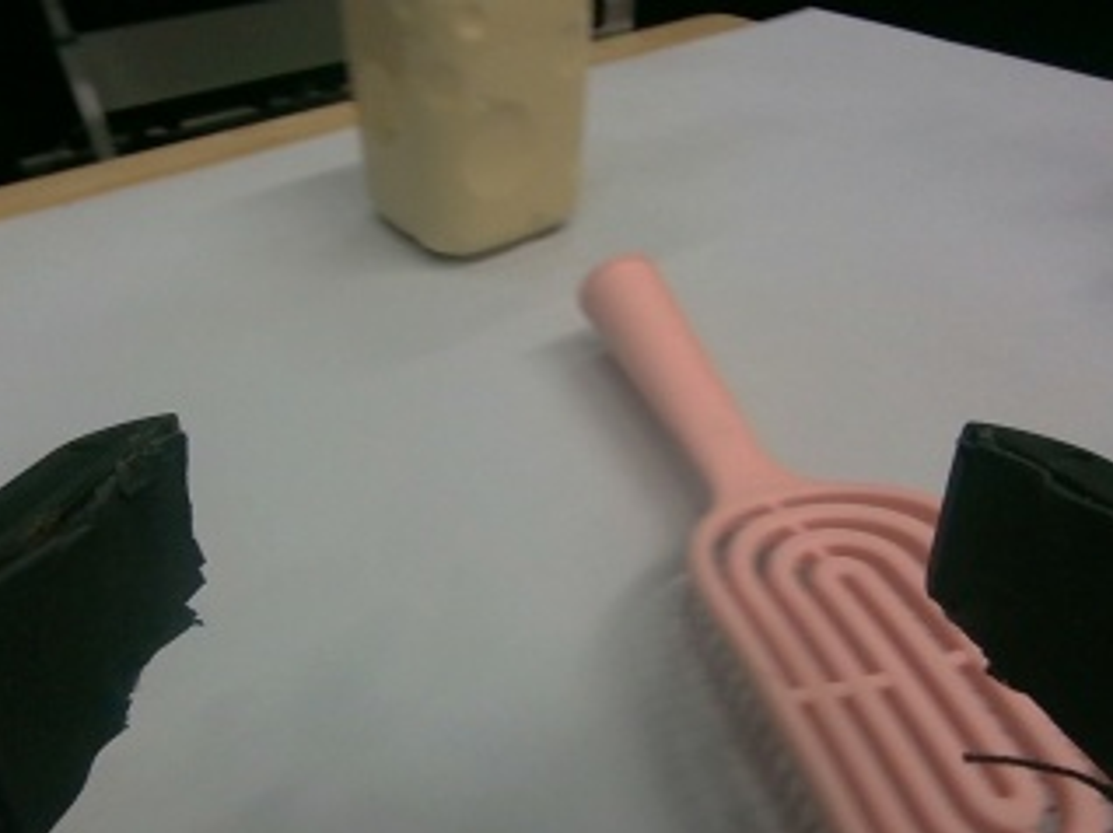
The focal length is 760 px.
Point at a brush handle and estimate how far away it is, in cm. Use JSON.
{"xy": [631, 306], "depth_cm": 25.4}
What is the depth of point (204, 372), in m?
0.29
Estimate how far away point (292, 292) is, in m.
0.33
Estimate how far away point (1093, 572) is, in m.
0.07
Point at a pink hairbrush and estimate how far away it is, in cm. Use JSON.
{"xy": [880, 691], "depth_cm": 15.1}
